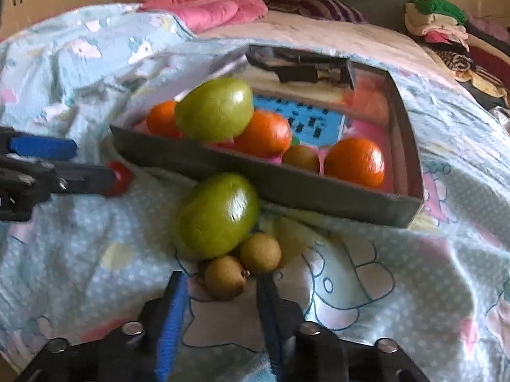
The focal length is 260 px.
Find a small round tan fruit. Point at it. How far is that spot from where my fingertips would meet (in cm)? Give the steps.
Where the fingertips would meet: pixel (226, 283), depth ≈ 12.9 cm
Small round tan fruit: pixel (260, 251), depth ≈ 13.5 cm
Forward = object depth − fingertip depth = 13.5 − 12.9 = 0.6 cm
Right of the fingertips ≈ 1.8 cm
Down from the fingertips ≈ -1.6 cm
Distance = √(forward² + right² + down²) = √(0.6² + 1.8² + (-1.6)²) = 2.5 cm
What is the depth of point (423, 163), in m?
0.175
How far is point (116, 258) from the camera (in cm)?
14.5
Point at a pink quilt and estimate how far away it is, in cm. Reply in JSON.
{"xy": [208, 9], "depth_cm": 67.9}
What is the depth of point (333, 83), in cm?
26.7
